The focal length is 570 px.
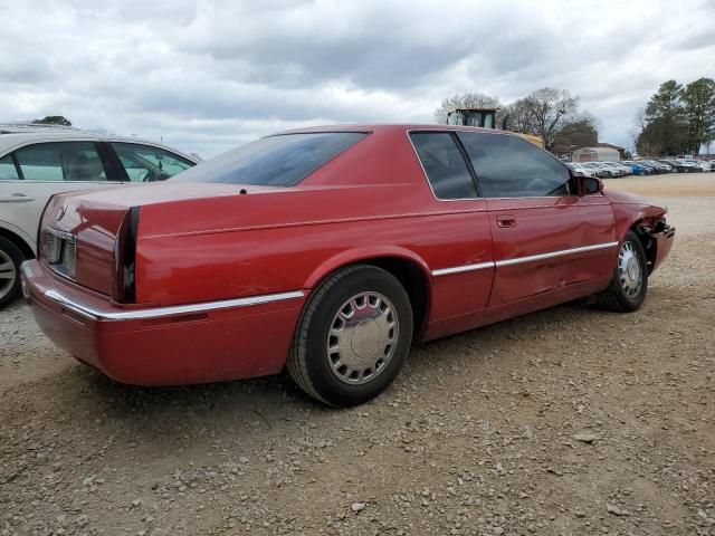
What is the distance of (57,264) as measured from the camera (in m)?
2.83

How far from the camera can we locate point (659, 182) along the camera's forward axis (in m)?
36.7

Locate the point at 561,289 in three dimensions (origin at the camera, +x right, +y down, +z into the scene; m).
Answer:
(1.38, 0.15, 3.88)

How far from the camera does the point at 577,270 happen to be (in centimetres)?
394

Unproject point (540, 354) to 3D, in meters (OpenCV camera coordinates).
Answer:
(1.15, 0.54, 3.60)

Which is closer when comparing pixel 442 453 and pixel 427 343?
pixel 442 453

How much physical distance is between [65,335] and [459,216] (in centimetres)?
204

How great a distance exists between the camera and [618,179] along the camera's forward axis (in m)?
47.6

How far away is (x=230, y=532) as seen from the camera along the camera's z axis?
2.04 m

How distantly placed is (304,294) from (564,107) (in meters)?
82.0

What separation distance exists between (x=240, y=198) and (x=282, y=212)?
0.62 ft

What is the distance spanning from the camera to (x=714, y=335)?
3842 millimetres

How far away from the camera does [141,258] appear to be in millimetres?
2211

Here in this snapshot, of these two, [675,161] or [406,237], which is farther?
[675,161]

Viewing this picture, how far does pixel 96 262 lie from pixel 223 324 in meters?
0.60

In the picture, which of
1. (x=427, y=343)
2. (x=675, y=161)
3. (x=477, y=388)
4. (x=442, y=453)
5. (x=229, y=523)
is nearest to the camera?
(x=229, y=523)

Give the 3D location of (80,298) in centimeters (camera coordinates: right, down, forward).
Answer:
(-118, 13, 245)

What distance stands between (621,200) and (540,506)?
3000mm

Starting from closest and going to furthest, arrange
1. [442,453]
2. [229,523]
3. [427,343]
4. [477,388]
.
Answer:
[229,523] < [442,453] < [477,388] < [427,343]

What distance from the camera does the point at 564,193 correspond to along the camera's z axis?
3959 millimetres

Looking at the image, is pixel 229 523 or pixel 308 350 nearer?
pixel 229 523

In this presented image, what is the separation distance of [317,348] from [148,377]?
74cm

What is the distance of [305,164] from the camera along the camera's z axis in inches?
117
